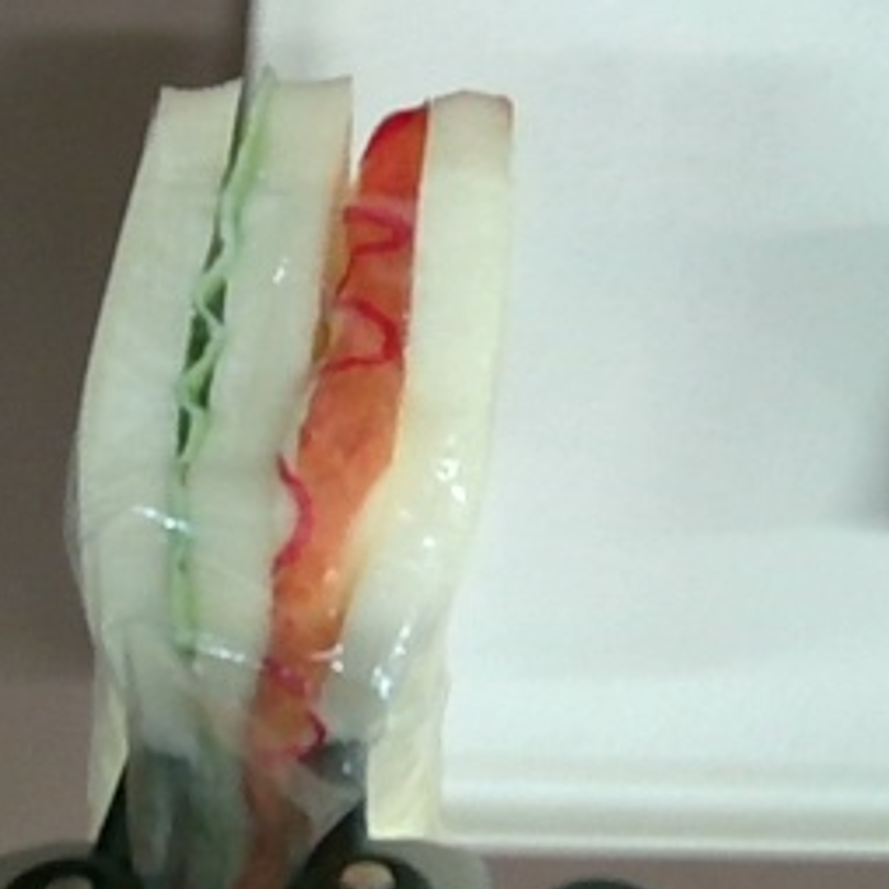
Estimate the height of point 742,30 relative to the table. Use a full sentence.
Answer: Point 742,30 is 0.000 meters above the table.
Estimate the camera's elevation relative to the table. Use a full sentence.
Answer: The camera is 0.285 meters above the table.
